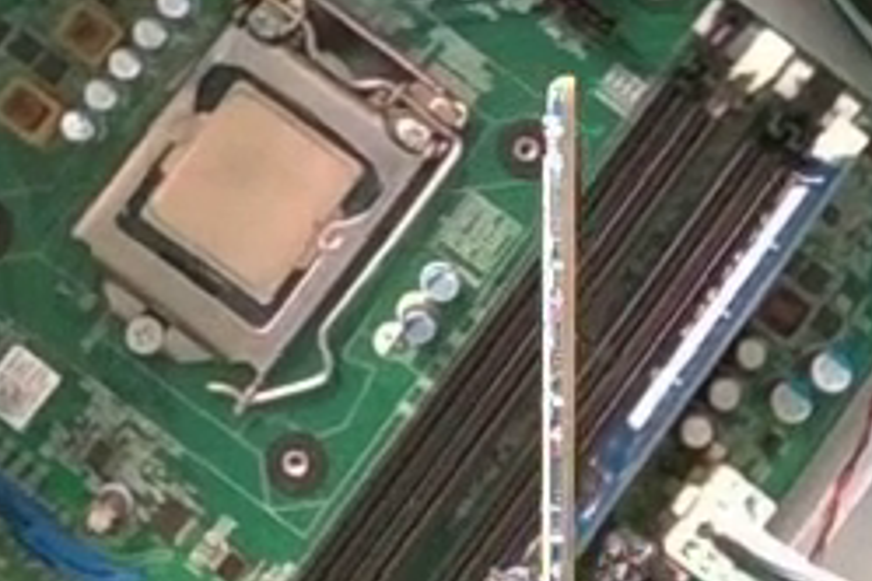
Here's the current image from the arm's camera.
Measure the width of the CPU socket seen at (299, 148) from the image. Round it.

5 centimetres

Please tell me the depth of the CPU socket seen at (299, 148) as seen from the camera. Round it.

27 centimetres

